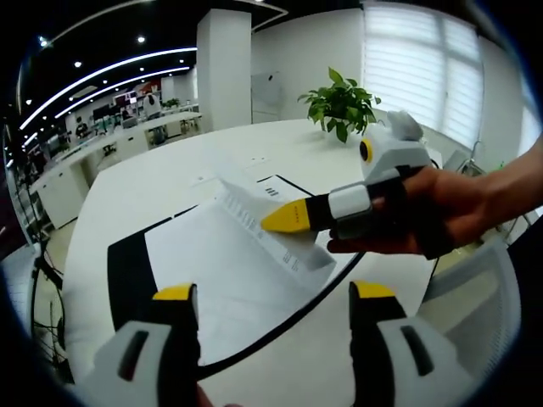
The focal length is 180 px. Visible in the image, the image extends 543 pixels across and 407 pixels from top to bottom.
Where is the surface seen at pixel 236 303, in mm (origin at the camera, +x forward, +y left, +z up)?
(209, 50, -133)

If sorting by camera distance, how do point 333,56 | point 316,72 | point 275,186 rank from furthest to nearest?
point 316,72, point 333,56, point 275,186

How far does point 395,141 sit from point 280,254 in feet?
0.74

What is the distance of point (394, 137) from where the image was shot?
0.14m

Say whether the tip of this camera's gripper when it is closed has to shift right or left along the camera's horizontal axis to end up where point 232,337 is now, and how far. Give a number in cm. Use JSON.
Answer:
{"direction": "left", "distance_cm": 5.4}

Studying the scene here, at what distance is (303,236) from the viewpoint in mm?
180

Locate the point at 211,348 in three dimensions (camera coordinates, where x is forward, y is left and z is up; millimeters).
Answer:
(153, 74, -176)

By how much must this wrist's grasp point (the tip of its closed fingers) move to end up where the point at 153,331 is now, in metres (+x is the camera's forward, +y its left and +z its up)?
(-0.071, 0.050, 0.008)

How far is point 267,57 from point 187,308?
3884 millimetres

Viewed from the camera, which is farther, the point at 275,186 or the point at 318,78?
the point at 318,78

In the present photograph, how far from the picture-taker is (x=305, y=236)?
180 millimetres

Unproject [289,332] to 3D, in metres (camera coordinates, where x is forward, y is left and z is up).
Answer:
(0.182, -0.021, -0.163)

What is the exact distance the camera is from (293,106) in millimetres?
2814

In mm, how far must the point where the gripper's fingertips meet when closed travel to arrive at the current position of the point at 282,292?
124

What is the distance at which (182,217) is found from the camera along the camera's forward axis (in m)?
0.35

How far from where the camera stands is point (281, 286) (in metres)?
0.23

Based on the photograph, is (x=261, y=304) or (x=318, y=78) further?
(x=318, y=78)

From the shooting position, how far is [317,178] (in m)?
0.51

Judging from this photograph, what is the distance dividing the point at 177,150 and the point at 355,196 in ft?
2.76

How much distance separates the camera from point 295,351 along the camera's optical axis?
16.0 cm

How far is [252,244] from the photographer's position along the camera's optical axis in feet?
0.97

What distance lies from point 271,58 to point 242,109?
129.2cm

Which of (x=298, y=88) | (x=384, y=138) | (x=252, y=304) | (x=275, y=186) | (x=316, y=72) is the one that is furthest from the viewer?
(x=298, y=88)

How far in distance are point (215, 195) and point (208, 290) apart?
0.835ft

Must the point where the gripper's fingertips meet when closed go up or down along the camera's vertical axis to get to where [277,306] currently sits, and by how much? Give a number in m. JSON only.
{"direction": "down", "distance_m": 0.076}

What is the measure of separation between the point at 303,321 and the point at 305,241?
0.382 feet
